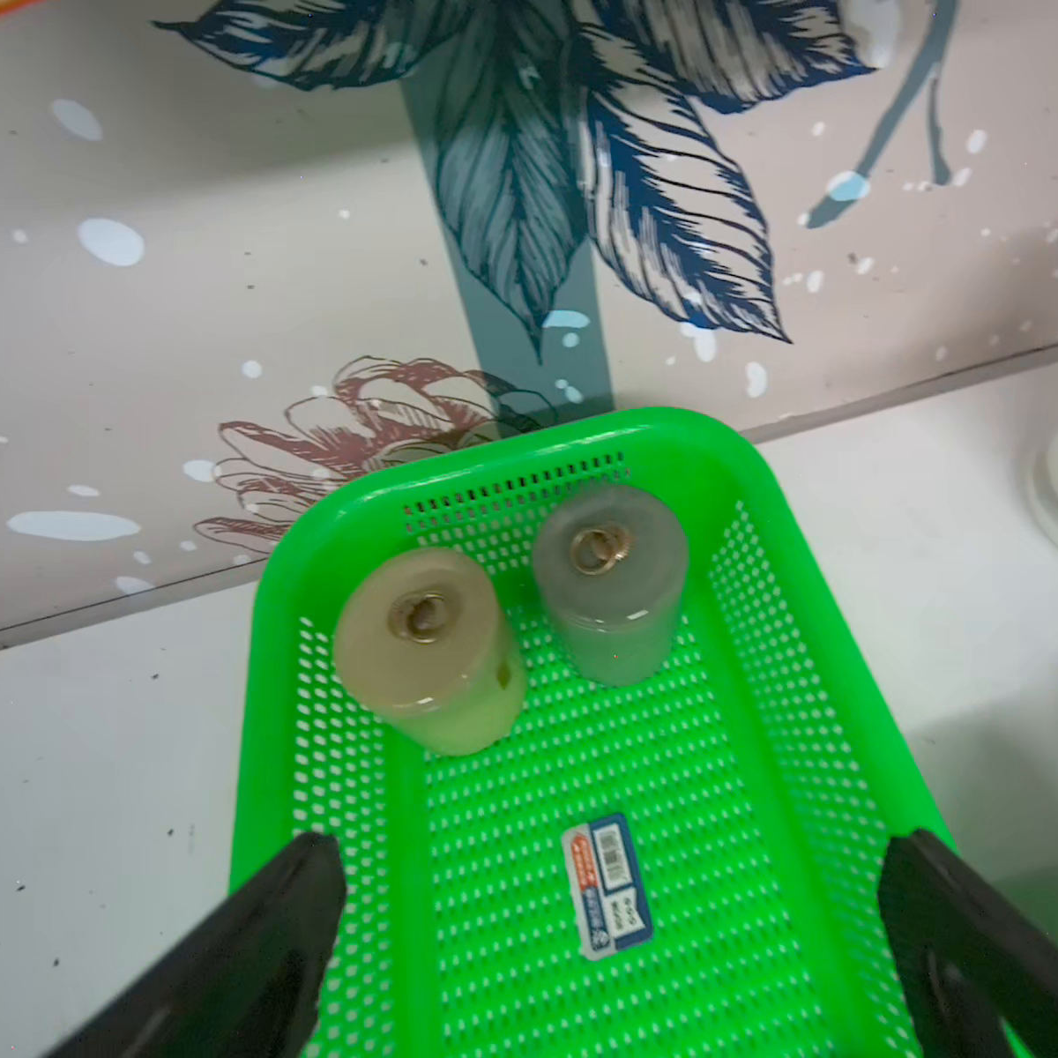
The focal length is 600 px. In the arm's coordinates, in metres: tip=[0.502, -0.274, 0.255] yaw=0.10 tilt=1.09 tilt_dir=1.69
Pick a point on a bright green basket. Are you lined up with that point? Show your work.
Bright green basket: at (751, 762)
Spot straight below the gripper: (634, 932)
Error right in the picture ≈ 0.064 m
Error up in the picture ≈ 0.071 m
Picture right, in the arm's axes = (cos(yaw), sin(yaw)) = (cos(0.10), sin(0.10)) = (0.995, 0.100)
Picture up, in the arm's axes = (-sin(yaw), cos(yaw)) = (-0.100, 0.995)
Move = error right × picture right + error up × picture up = 0.064 × (0.995, 0.100) + 0.071 × (-0.100, 0.995) = (0.057, 0.077) m
Goal = tip + move = (0.502, -0.274) + (0.057, 0.077) = (0.559, -0.197) m
Distance to move = √(0.057² + 0.077²) = 0.096 m
Lined up (within 0.02 m)? 0.096 ≥ 0.02, so no
